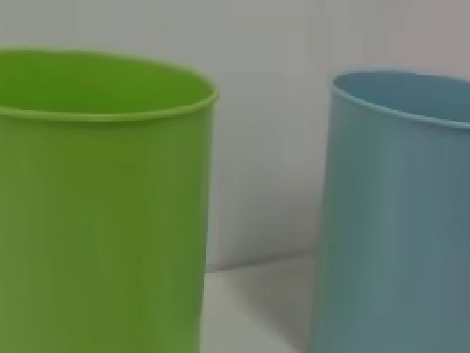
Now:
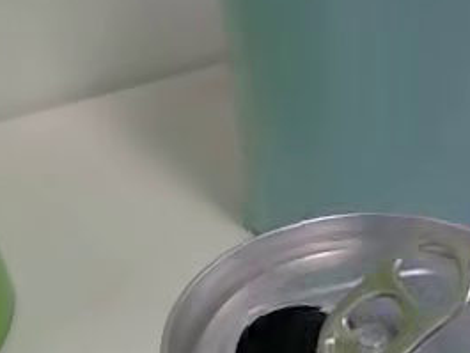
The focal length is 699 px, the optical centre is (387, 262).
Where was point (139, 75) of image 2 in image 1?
[256, 260]
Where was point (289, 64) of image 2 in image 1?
[358, 293]
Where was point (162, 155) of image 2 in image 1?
[272, 312]
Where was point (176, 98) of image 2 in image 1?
[278, 277]
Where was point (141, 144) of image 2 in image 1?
[260, 304]
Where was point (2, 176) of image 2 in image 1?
hidden
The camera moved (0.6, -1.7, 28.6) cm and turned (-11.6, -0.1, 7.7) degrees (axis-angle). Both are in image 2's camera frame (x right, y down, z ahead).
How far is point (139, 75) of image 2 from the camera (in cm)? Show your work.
In image 1: (256, 260)
Lens distortion: small
Without the rotation = (256, 260) rotated by (11.6, 0.1, -7.7) degrees = (246, 135)
Parallax in x = 246 − 139 = 107 px
Pixels from centre = 246 − 387 = -141 px
Depth = (focal length × move right − pixels from centre × move ahead) ÷ parallax = (699 × 0.6 − (-141) × 28.6) ÷ 107 = (419.4 − (-4032.6)) ÷ 107 = 4452 ÷ 107 = 41.6 cm
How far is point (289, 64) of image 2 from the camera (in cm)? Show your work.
In image 1: (358, 293)
Lens distortion: small
Without the rotation = (358, 293) rotated by (11.6, 0.1, -7.7) degrees = (354, 155)
Parallax in y = 155 − 64 = 91 px
Pixels from centre = 155 − 262 = -107 px
Depth = (focal length × move down − pixels from centre × move ahead) ÷ parallax = (699 × (-1.7) − (-107) × 28.6) ÷ 91 = (-1188.3 − (-3060.2)) ÷ 91 = 1871.9 ÷ 91 = 20.6 cm
